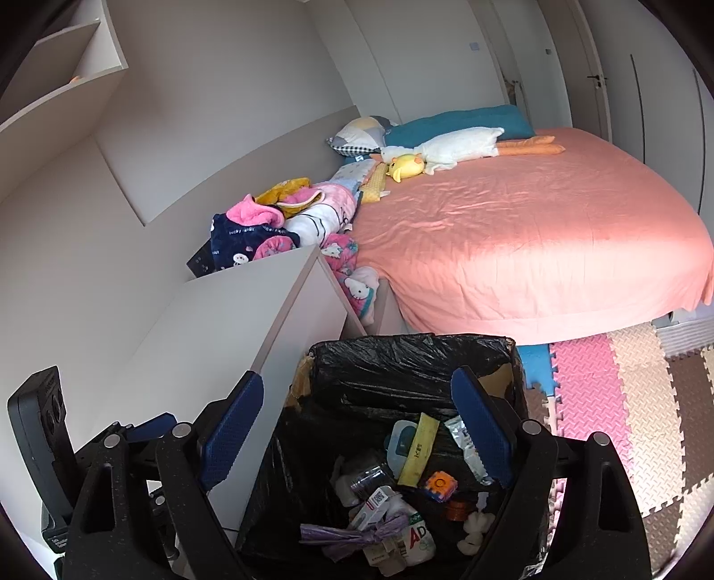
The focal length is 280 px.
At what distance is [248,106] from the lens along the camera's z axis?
983 millimetres

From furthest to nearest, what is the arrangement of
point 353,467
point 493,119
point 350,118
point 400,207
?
point 350,118 > point 493,119 > point 400,207 > point 353,467

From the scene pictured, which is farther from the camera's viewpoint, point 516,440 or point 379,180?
point 379,180

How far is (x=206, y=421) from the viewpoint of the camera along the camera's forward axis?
0.260 feet

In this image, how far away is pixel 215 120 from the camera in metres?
0.812

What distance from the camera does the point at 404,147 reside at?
1.519 metres

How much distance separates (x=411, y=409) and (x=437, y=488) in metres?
0.163

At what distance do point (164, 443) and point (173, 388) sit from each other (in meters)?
0.395

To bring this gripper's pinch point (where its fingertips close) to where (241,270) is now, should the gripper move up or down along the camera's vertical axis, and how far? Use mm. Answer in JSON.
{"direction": "up", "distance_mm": 103}

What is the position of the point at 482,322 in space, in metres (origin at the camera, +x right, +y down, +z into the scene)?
(0.433, 0.077, 0.878)

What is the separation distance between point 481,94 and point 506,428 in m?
3.126

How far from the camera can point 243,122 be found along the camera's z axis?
0.961 m

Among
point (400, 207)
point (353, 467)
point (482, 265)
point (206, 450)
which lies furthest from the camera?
point (400, 207)

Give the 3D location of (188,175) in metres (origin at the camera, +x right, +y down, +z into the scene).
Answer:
(-0.568, -0.423, 0.727)

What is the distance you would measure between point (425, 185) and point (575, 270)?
82.4 cm

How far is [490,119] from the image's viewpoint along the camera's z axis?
1.307m

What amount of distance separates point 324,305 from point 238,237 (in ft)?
1.306

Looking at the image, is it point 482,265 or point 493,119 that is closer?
point 482,265

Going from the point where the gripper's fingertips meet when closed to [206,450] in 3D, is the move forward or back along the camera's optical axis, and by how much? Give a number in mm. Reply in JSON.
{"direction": "back", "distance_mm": 61}

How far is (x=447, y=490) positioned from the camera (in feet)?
1.093

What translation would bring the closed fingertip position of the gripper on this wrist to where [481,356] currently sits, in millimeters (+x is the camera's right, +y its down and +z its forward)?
(165, 38, 205)

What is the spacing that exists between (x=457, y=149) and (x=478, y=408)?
156.8 centimetres

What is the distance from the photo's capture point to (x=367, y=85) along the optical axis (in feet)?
7.105

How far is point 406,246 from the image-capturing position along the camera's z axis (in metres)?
0.909

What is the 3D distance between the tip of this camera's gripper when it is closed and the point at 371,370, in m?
0.306

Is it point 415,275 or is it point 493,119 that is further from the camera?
point 493,119

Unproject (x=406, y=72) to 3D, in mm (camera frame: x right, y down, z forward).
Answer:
(494, -2267, 2002)
